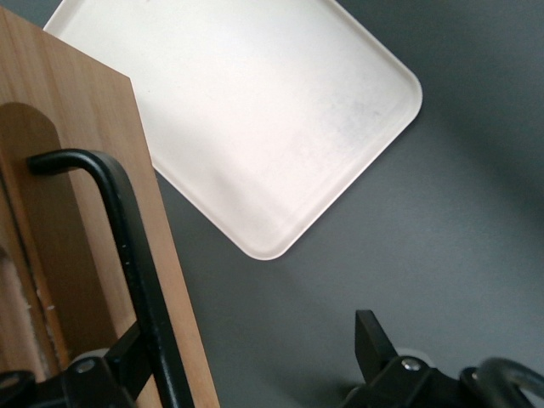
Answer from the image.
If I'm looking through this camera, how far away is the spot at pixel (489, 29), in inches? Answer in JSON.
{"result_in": 13.2}
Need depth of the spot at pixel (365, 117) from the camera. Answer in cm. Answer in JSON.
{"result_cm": 36.1}
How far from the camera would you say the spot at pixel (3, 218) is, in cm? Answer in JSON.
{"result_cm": 11.7}
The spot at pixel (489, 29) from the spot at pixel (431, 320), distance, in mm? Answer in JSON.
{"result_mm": 324}
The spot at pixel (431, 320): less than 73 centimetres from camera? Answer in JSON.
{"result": true}
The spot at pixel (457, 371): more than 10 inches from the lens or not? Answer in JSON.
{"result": true}
